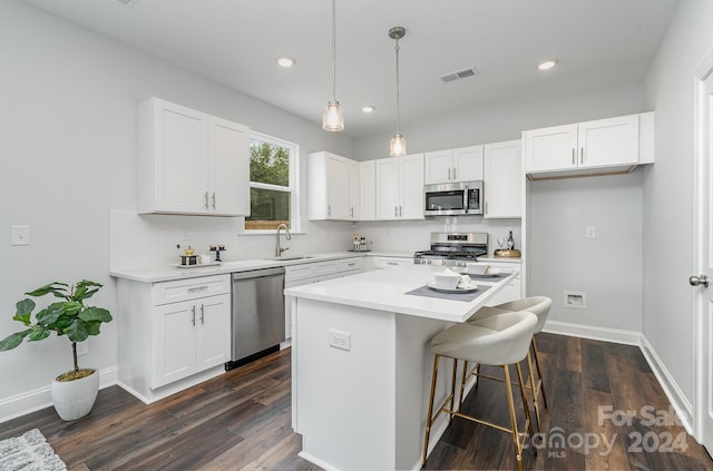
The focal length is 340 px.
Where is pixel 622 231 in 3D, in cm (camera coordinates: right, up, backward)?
(286, 5, -366)

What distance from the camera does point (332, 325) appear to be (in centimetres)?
170

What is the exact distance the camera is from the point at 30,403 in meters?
2.30

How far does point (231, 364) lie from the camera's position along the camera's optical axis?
2.99 metres

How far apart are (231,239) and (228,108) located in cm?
142

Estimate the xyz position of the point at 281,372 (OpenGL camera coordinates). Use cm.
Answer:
(-64, -117, -290)

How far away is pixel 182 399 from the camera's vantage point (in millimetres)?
2479

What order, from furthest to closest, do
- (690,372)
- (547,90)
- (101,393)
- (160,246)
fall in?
(547,90) → (160,246) → (101,393) → (690,372)

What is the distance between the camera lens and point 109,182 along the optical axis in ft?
8.93

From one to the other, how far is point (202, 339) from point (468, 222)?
3.45 m

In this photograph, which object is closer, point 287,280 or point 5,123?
point 5,123

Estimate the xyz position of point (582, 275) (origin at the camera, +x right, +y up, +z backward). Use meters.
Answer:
(2.58, -0.46, -3.88)

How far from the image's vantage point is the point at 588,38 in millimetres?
2748

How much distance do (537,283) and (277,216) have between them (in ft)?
10.9

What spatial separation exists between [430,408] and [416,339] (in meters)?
0.38

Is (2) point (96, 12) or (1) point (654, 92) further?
(1) point (654, 92)

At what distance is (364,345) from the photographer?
159 centimetres

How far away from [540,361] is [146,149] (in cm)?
390

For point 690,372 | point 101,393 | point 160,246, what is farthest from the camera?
point 160,246

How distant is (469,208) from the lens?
4.20 metres

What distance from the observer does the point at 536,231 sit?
410cm

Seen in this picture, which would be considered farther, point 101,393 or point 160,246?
point 160,246

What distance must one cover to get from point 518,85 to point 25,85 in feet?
13.9
